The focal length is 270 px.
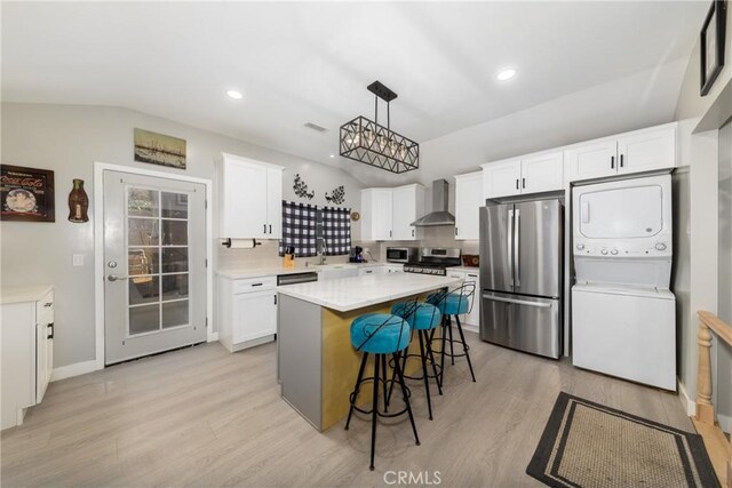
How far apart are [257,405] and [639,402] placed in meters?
3.16

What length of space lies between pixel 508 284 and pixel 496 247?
0.47 m

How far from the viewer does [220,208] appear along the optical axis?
3521 mm

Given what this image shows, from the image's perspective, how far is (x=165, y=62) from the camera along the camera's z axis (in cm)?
215

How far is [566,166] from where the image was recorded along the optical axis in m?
3.04

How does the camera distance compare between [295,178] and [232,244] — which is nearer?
[232,244]

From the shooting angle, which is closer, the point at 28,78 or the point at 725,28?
the point at 725,28

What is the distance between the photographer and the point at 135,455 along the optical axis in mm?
1694

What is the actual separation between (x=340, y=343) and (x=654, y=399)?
271cm

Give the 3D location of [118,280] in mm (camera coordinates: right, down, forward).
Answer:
(-2657, 393, 2902)

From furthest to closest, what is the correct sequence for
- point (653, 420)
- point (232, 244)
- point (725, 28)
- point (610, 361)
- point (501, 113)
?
point (232, 244)
point (501, 113)
point (610, 361)
point (653, 420)
point (725, 28)

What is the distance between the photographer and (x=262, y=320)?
3.45 meters

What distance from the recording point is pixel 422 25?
72.8 inches

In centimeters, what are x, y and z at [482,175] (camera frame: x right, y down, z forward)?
(173, -102, 403)

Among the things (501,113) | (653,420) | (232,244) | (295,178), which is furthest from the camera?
(295,178)

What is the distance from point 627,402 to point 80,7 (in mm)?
4747

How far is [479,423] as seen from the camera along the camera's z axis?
6.54 ft

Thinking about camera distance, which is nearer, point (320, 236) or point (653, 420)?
point (653, 420)

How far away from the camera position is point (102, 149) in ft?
9.19

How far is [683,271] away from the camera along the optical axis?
2275 mm

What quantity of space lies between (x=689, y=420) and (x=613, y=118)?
109 inches

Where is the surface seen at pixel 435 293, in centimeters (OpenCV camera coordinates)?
(76, 54, 295)

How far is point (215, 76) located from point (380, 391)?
3.13 m
